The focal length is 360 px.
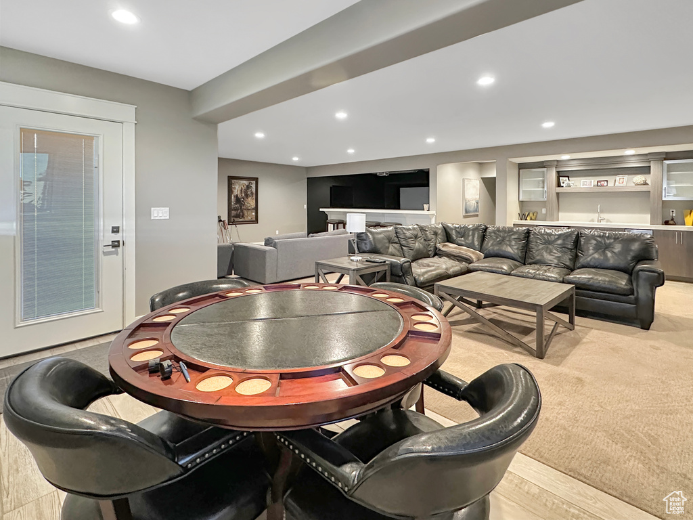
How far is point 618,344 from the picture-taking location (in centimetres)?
319

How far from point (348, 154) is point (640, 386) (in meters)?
6.94

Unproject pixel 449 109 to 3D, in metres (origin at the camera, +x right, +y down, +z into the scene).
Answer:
(1.25, -1.84, 4.46)

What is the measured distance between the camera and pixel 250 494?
1.00 metres

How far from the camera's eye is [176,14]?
224 cm

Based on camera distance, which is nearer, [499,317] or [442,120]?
[499,317]

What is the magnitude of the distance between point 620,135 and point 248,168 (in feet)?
25.7

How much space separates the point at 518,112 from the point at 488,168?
17.9 feet

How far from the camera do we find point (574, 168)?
23.0ft

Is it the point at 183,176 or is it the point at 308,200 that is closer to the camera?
the point at 183,176

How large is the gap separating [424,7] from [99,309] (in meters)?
3.48

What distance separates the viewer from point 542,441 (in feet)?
6.21

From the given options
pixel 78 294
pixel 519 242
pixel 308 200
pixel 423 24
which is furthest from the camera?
pixel 308 200

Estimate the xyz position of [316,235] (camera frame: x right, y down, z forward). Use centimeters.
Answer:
(-54, -44, 648)

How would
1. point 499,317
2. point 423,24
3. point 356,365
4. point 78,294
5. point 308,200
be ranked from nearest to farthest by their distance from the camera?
1. point 356,365
2. point 423,24
3. point 78,294
4. point 499,317
5. point 308,200

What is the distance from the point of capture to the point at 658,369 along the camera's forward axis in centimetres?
271

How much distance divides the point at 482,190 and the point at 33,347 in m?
9.47

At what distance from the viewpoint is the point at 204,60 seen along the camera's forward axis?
2.93 meters

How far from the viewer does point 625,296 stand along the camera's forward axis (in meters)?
3.64

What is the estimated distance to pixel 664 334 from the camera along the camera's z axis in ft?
11.3

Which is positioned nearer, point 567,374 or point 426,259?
point 567,374

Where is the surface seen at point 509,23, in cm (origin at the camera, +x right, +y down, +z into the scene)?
(82, -119, 184)

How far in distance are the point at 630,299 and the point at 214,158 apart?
14.8 ft
